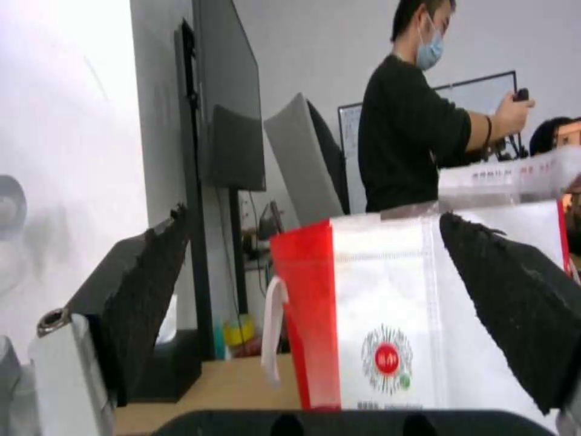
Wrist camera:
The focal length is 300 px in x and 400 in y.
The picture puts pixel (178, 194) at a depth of 3.5 feet.
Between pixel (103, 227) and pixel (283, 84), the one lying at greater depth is pixel (283, 84).
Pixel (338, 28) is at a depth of 9.3 feet.
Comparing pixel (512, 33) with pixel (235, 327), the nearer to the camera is pixel (235, 327).
